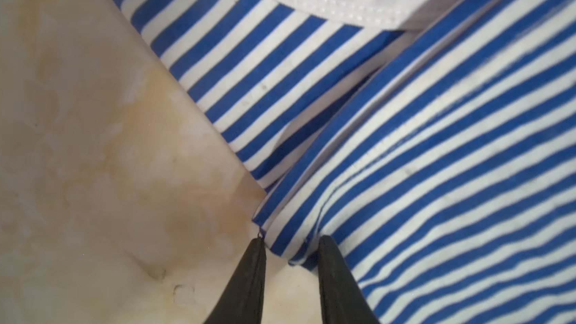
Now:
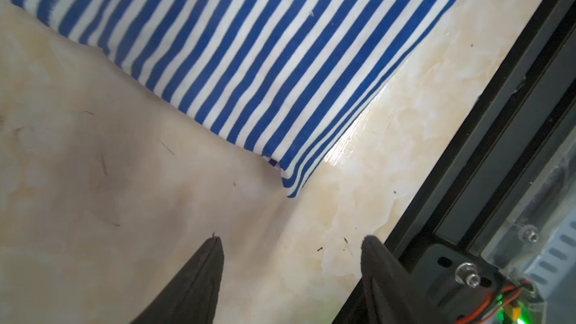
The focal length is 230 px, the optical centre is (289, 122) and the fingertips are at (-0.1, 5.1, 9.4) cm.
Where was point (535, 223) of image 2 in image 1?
out of view
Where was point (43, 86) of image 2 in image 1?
[223, 256]
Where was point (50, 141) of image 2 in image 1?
[206, 304]
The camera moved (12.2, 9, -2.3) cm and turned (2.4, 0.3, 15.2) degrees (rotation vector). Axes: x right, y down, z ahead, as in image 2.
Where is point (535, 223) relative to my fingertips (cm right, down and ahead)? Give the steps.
Same point in image 1: out of view, so can't triangulate
Depth by eye ≈ 15.4 cm
Right of the camera ≈ 16.5 cm
Down from the camera ≈ 6.4 cm
Offset = (right, down, depth) - fingertips = (16.5, 6.4, 15.4) - (-0.1, 5.1, 9.4) = (16.6, 1.3, 6.0) cm
Is that point where the fingertips would close? no
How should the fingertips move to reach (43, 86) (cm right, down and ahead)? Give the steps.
Same point in image 1: (223, 256)
Lens distortion: small
Corrected for the turn = (223, 256) rotated by (-2.4, -0.3, -15.2) degrees = (260, 283)
Parallax in x = 260 - 43 = 217 px
Pixels from centre = 260 - 289 = -29 px
Depth = (focal length · move right - pixels from centre · move ahead) / parallax = (230 · 12.2 - (-29) · (-2.3)) / 217 = (2806 - 66.7) / 217 = 2739.3 / 217 = 12.6 cm
Right of the camera ≈ -13.5 cm
Down from the camera ≈ -1.8 cm
Offset = (right, down, depth) - fingertips = (-13.5, -1.8, 12.6) - (-0.1, 5.1, 9.4) = (-13.4, -6.9, 3.2) cm
Is that point where the fingertips would close? no
